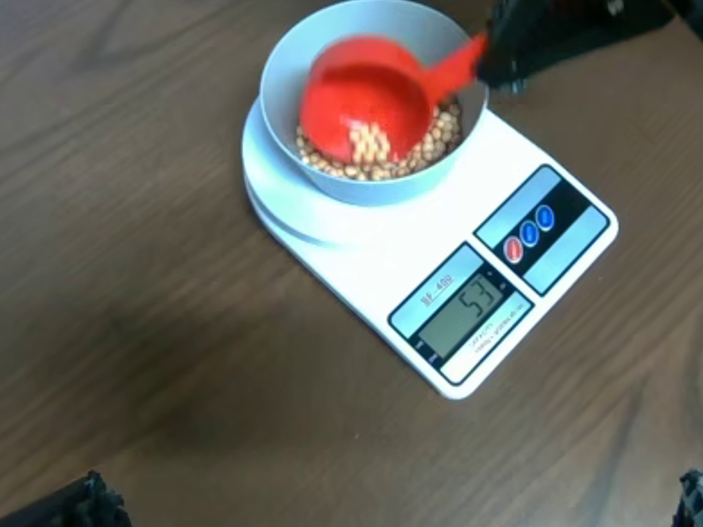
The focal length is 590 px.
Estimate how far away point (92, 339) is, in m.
0.35
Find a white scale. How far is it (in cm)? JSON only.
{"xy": [410, 259], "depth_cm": 33.8}
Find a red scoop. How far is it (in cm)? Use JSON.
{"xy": [371, 85], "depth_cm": 27.9}
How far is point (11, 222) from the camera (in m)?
0.38
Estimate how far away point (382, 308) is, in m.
0.33
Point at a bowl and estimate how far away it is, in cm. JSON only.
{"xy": [400, 18], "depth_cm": 33.0}
